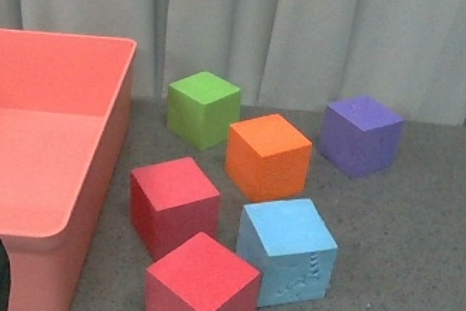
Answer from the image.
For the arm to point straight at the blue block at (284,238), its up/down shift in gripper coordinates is 20.1 cm down.
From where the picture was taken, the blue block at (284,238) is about 43.4 cm away.
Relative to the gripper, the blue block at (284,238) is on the right.
